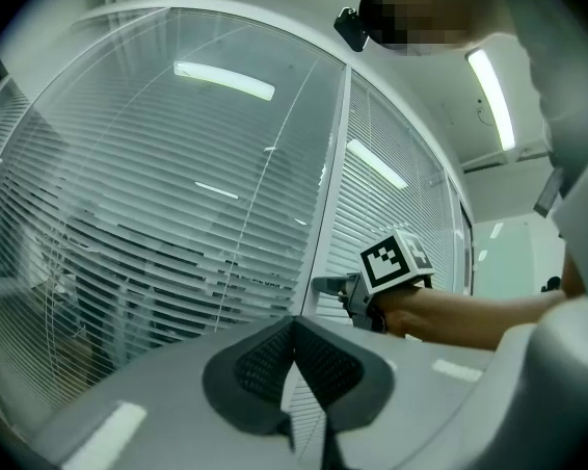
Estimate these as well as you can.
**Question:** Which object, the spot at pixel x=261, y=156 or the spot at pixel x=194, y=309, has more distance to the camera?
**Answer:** the spot at pixel x=261, y=156

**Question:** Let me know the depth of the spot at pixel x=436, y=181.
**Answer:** 36.5 in

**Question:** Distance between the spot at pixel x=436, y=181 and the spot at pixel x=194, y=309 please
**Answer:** 61.3 in

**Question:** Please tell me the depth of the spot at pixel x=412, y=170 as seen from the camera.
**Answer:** 28.5 in

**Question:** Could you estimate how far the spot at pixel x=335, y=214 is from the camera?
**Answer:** 15.0 in

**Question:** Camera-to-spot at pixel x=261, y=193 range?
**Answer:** 13.2 in

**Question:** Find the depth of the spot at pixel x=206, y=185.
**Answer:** 11.4 in

